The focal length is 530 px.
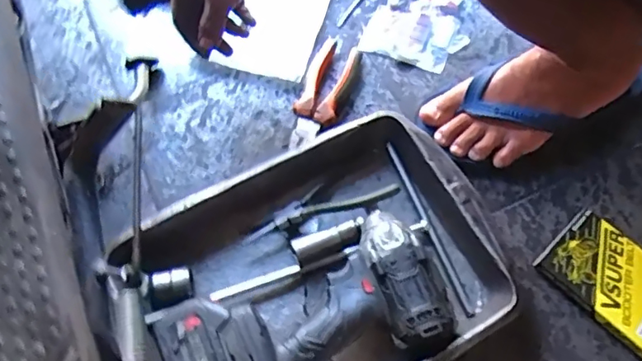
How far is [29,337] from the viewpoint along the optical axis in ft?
0.671

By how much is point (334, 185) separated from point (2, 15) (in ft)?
1.243

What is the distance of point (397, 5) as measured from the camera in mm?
670

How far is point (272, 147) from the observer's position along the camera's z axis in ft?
1.951

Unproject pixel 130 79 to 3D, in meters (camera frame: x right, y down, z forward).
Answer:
(-0.230, -0.122, 0.638)

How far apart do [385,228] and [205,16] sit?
0.878 feet

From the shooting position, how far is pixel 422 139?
21.39 inches

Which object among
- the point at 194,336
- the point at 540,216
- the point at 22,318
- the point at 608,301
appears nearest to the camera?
the point at 22,318

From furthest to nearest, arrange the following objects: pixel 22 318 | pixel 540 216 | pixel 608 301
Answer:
pixel 540 216
pixel 608 301
pixel 22 318

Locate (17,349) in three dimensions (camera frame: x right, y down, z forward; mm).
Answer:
(-117, 65, 203)

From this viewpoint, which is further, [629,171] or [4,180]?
[629,171]

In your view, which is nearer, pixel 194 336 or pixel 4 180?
pixel 4 180

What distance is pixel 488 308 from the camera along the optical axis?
1.652 feet

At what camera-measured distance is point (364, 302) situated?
1.551 feet

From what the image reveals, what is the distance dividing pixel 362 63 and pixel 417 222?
8.34 inches

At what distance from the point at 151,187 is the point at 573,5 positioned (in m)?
0.447

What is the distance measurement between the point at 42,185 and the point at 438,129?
0.429 metres

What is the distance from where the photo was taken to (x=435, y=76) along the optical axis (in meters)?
0.629

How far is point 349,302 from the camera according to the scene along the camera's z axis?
0.475 metres

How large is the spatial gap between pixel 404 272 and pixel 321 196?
0.140 meters

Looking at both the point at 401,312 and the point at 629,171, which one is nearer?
the point at 401,312

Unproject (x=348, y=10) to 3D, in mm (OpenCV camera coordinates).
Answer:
(35, -217, 675)

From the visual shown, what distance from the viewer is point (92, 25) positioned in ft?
2.240
